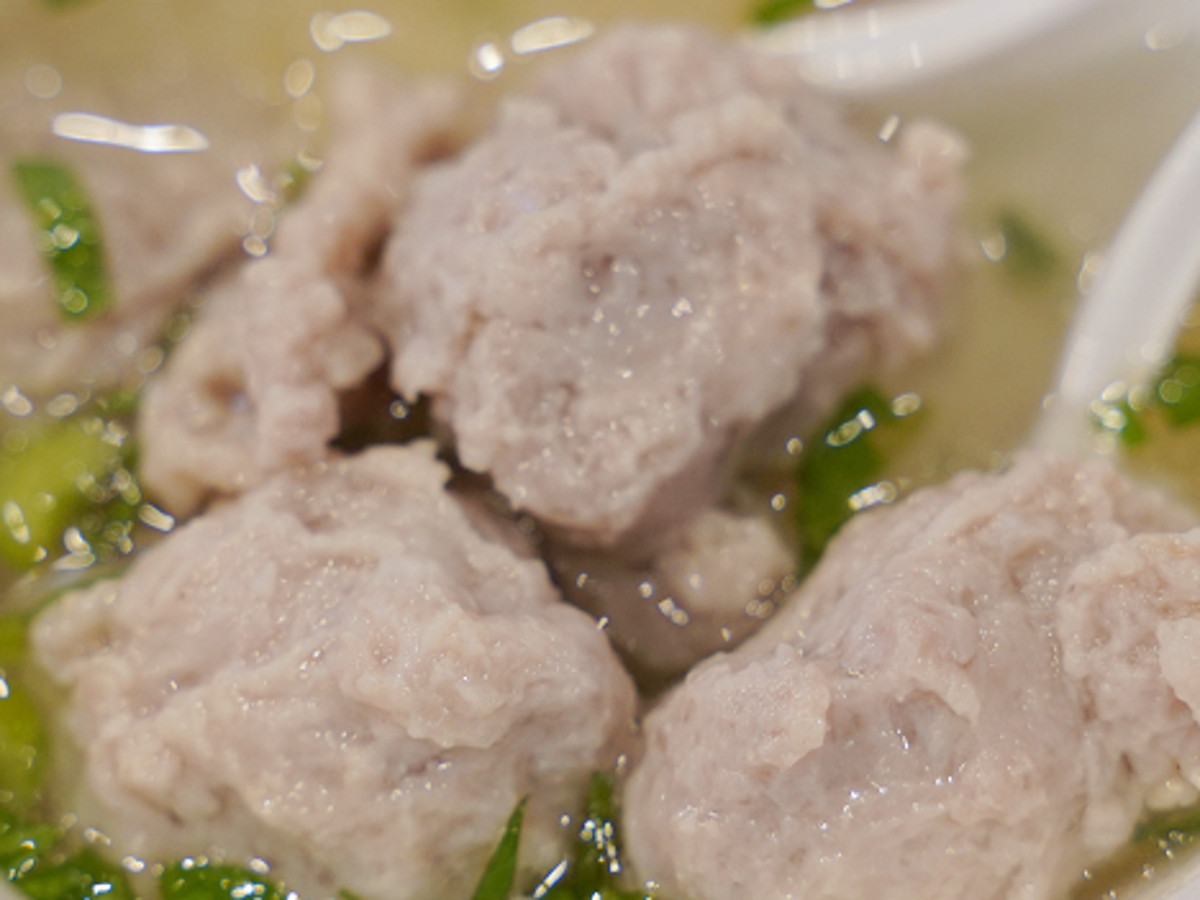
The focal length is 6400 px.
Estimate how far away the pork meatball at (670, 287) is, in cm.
38.5
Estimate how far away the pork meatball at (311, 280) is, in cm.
39.8
